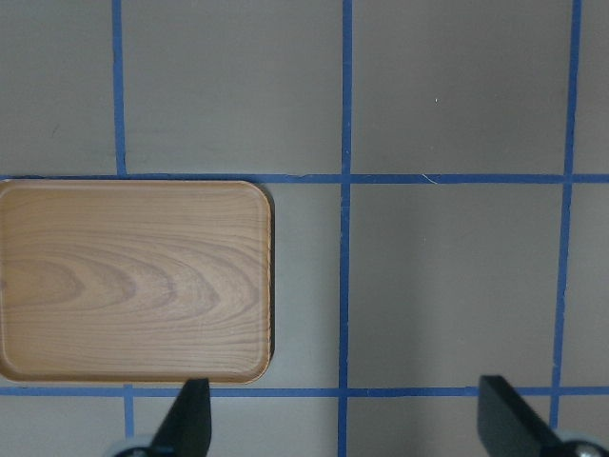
How far is the spot at pixel [354, 111] from the spot at pixel [95, 341] in millimeters? Digits only.
383
I'm checking: the spot at pixel [107, 220] further than 1000 mm from the camera?
nope
distance camera the spot at pixel [456, 160]
(in millimeters) Digits only.
479
i need the depth for the spot at pixel [376, 186]
(in millimeters) Digits only.
481
Find the depth of the spot at pixel [558, 78]. (in millimeters) Digits only.
472
